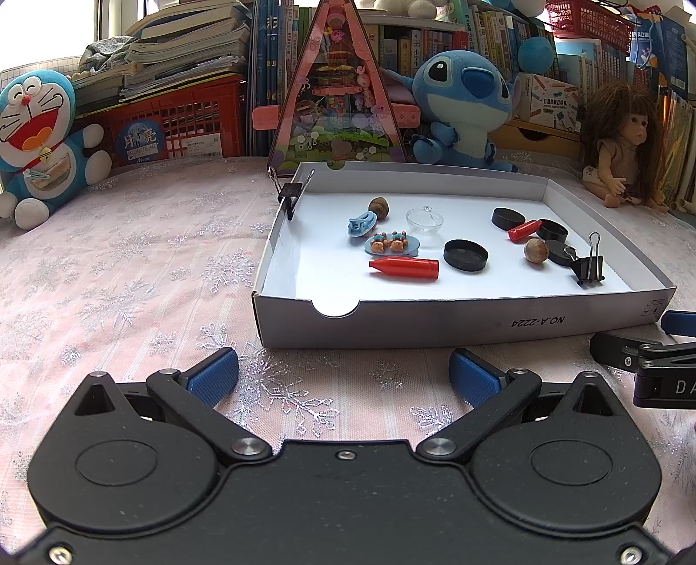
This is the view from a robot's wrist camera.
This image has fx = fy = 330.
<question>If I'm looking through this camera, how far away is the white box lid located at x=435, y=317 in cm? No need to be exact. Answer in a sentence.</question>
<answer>The distance between the camera and the white box lid located at x=435, y=317 comes out to 15 centimetres.</answer>
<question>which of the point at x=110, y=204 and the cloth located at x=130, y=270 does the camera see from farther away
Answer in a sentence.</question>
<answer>Ranking the point at x=110, y=204 and the cloth located at x=130, y=270 by depth, the farther comes out as the point at x=110, y=204.</answer>
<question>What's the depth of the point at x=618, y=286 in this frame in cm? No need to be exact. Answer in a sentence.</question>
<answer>Seen from the camera, the point at x=618, y=286 lies at a depth of 21 centimetres.</answer>
